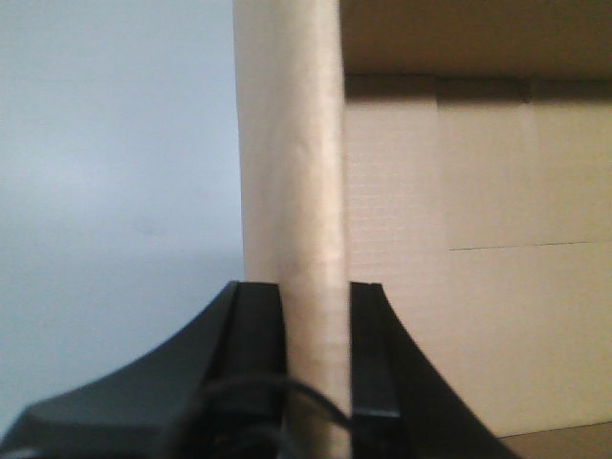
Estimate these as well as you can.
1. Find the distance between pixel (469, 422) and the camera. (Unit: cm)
6.7
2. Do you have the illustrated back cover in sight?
no
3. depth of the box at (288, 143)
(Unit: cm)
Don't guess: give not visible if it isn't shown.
10.2
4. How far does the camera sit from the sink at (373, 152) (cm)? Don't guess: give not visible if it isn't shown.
not visible
